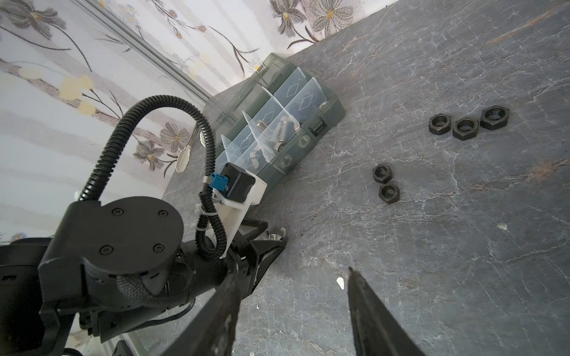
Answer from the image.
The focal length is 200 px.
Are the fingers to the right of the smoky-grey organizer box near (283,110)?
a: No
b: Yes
b
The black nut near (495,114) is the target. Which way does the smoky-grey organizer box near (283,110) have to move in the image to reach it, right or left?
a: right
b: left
a
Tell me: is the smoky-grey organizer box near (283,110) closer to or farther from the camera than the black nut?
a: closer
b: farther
b
